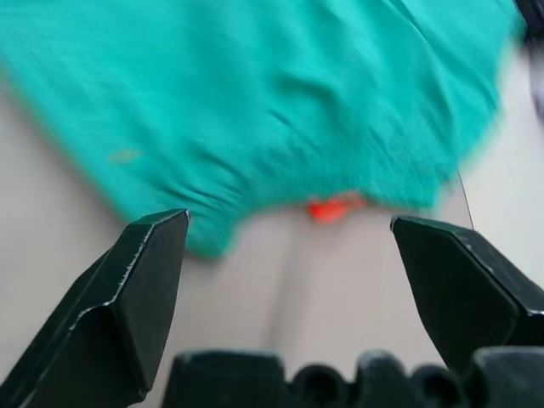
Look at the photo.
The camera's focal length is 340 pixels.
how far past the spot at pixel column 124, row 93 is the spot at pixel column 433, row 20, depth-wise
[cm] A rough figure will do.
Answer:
14 cm
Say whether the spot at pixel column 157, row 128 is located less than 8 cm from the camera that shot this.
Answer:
Nope
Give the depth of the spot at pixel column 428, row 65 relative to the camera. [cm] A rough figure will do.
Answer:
25 cm
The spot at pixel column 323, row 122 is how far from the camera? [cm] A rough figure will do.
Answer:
19 cm
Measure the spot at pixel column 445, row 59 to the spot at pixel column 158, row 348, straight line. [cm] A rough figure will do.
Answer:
32 cm
